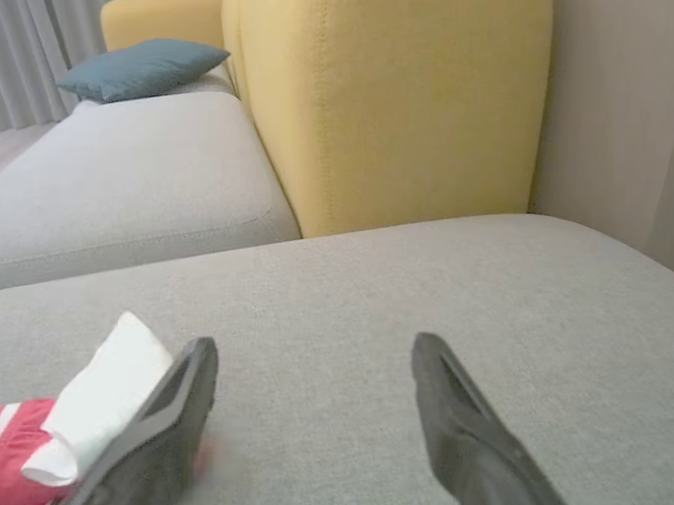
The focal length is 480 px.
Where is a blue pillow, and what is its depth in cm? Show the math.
Position in the image: (142, 70)
Edge pixels: (70, 92), (217, 48)
Span in pixels = sqrt((217 - 70)**2 + (92 - 48)**2) = 153 px
Actual span ~ 53.7 cm
Depth = focal length * actual span / span in pixels = 480 * 53.7 / 153 = 168.5 cm
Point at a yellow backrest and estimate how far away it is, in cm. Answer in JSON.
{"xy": [387, 24], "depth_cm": 51.3}
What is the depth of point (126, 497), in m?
0.070
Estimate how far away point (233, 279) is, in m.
0.431
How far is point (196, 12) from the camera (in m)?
2.501
